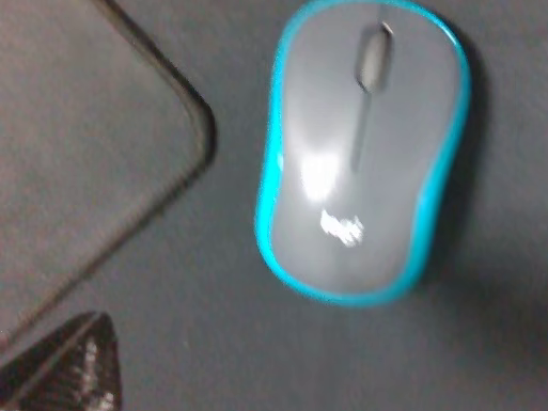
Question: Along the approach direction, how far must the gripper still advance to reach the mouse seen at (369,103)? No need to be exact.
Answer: Still 0.09m.

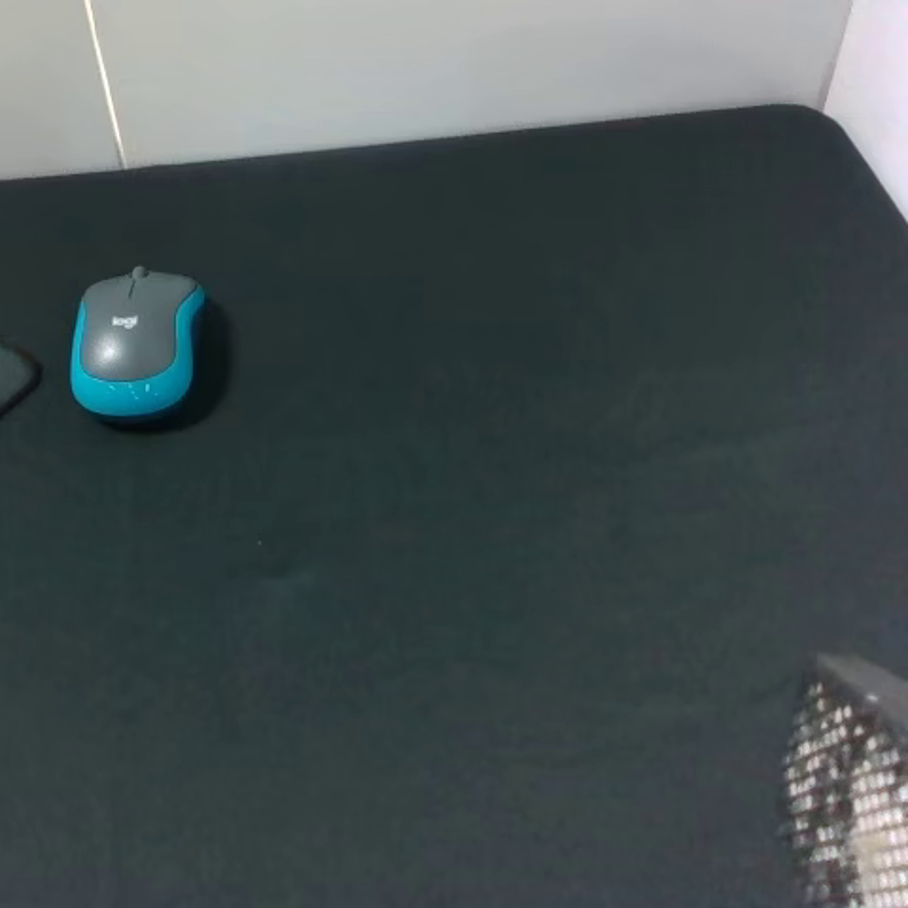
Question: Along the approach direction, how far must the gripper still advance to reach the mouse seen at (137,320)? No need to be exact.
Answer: Still 0.39m.

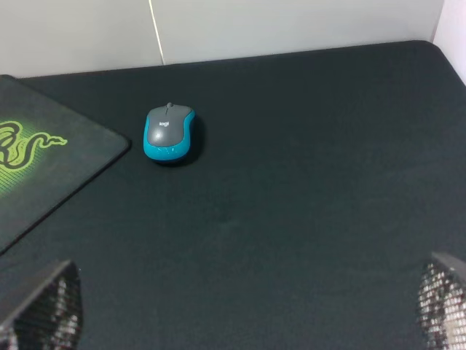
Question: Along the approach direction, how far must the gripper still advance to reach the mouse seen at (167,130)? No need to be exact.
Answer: Still 0.38m.

